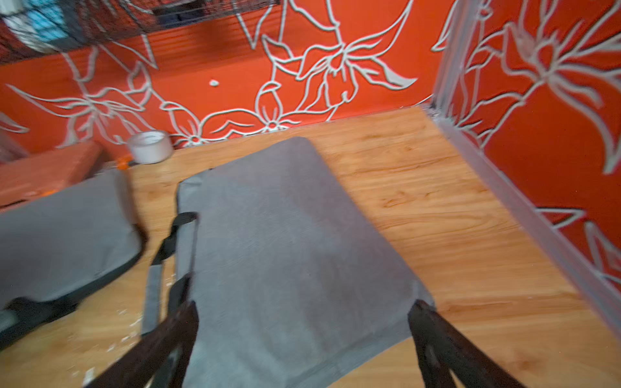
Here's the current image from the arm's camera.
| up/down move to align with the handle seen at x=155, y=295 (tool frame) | 8 in down |
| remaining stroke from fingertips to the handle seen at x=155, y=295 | 7 in |
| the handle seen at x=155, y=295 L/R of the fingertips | Left |
